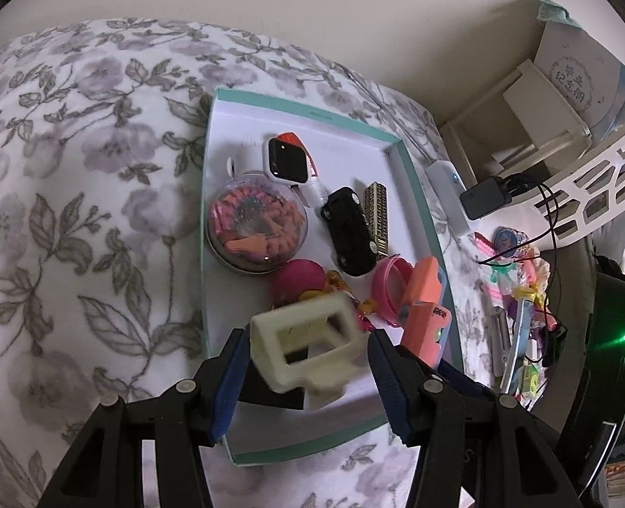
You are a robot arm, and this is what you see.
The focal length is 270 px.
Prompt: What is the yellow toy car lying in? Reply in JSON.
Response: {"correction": "The toy car is black, not yellow.", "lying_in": "a shallow white box with a green rim"}

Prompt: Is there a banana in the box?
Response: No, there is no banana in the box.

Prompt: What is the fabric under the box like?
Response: It is a white fabric with a grey floral and leaf print.

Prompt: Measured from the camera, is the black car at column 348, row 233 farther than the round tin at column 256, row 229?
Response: yes

